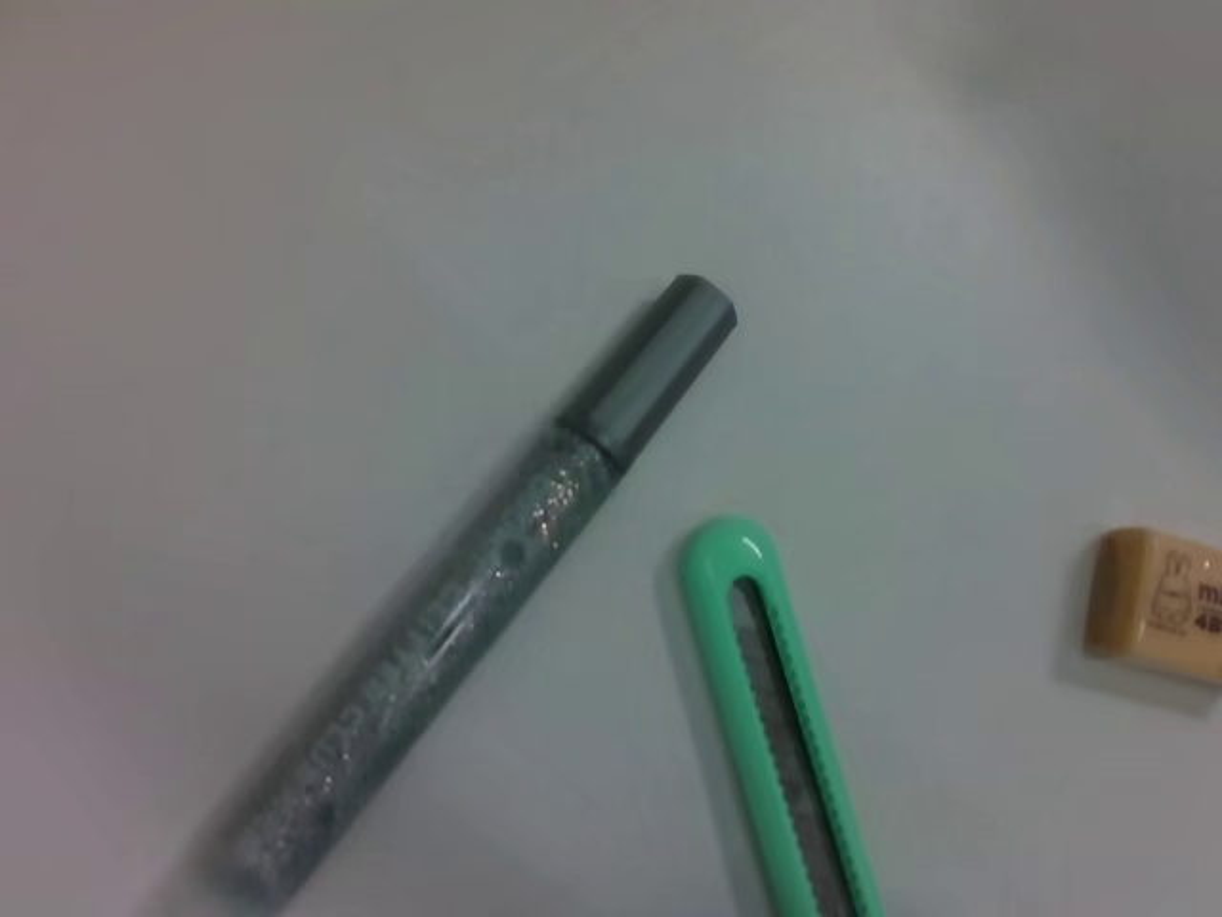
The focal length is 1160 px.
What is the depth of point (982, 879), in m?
0.20
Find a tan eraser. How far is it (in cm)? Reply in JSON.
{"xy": [1158, 608], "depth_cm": 20.3}
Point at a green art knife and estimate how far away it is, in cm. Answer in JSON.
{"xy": [789, 726], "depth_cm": 19.0}
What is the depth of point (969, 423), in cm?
20.8
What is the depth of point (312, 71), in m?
0.19
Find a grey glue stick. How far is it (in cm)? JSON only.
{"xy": [480, 614], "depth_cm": 17.0}
